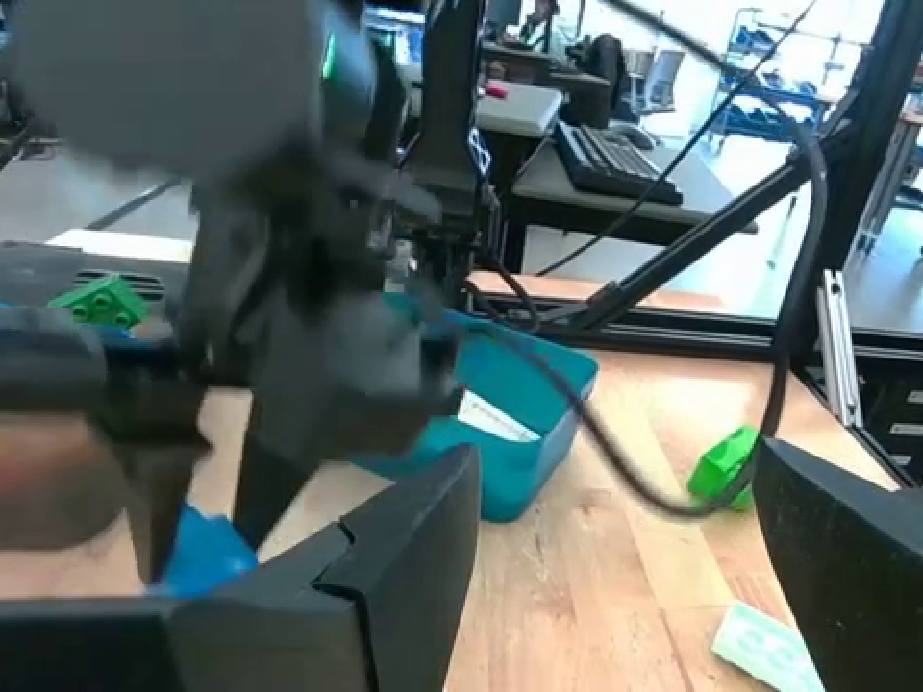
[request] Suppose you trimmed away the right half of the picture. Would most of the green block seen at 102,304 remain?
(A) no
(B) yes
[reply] B
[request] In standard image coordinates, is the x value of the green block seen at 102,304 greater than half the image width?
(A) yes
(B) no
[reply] B
